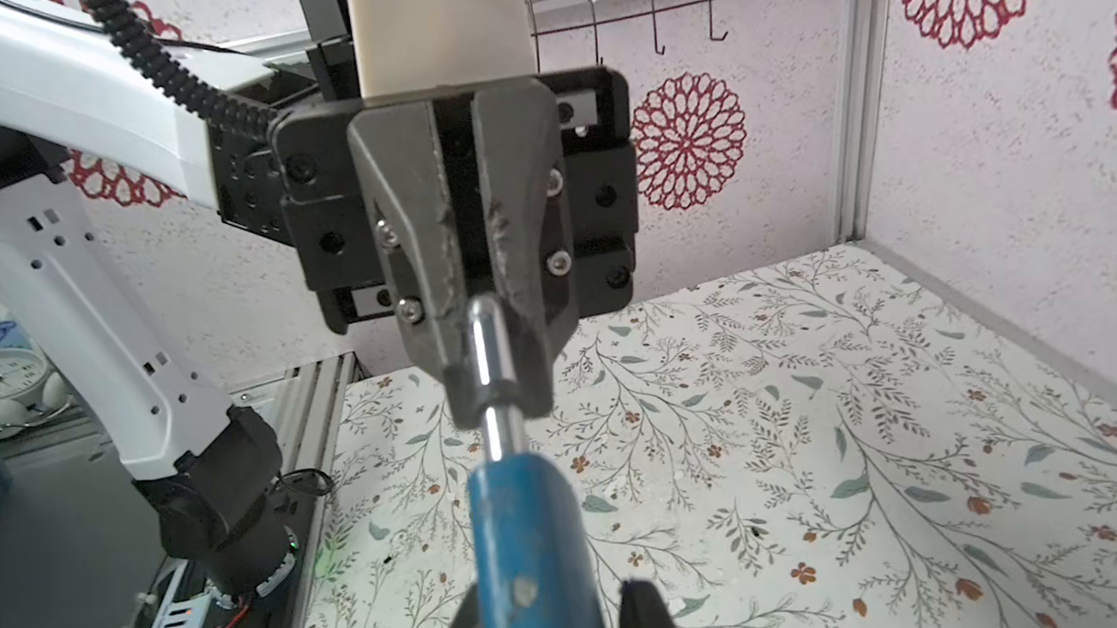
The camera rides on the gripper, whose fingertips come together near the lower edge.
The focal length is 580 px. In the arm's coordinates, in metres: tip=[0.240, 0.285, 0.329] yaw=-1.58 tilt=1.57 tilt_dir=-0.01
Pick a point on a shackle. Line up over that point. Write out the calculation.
Shackle: pixel (491, 365)
Going straight down, the gripper lands at: (558, 612)
Offset right in the picture ≈ -0.004 m
Offset up in the picture ≈ 0.014 m
Picture right, in the arm's axes = (cos(yaw), sin(yaw)) = (cos(-1.58), sin(-1.58)) = (-0.009, -1.000)
Picture up, in the arm's axes = (-sin(yaw), cos(yaw)) = (1.000, -0.009)
Move = offset right · picture right + offset up · picture up = -0.004 · (-0.009, -1.000) + 0.014 · (1.000, -0.009) = (0.014, 0.004) m
New position = tip + move = (0.240, 0.285) + (0.014, 0.004) = (0.254, 0.289) m
Length of the move = √(0.014² + 0.004²) = 0.015 m
Already lined up (within 0.02 m)? 0.015 < 0.02, so yes
